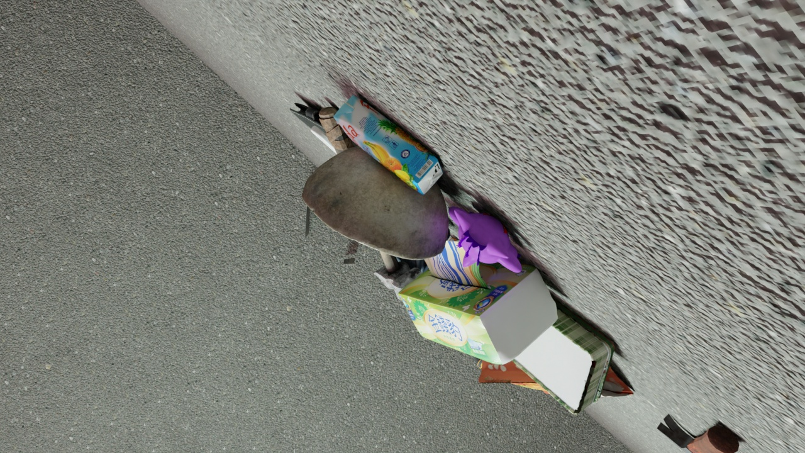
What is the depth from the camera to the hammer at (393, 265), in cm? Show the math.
Edges: (316, 112), (410, 280)
Physical size parallel to the image plane ≈ 29.2 cm
Apparent size = √((410 - 316)² + (280 - 112)²) = 193 px
Focal length ≈ 580 px
Distance from the camera = focal length × physical size / apparent size = 580 × 29.2 / 193 = 87.8 cm
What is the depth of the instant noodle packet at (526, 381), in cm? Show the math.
Edges: (478, 378), (628, 385)
Physical size parallel to the image plane ≈ 24.1 cm
Apparent size = √((628 - 478)² + (385 - 378)²) = 150 px
Distance from the camera = focal length × physical size / apparent size = 580 × 24.1 / 150 = 93.2 cm
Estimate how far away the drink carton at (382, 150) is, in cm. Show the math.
Edges: (340, 107), (436, 183)
Physical size parallel to the image plane ≈ 12.8 cm
Apparent size = √((436 - 340)² + (183 - 107)²) = 122 px
Distance from the camera = focal length × physical size / apparent size = 580 × 12.8 / 122 = 60.9 cm
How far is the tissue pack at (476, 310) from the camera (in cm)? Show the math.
Edges: (407, 310), (557, 310)
Physical size parallel to the image plane ≈ 19.1 cm
Apparent size = 557 - 407 = 150 px
Distance from the camera = focal length × physical size / apparent size = 580 × 19.1 / 150 = 73.9 cm
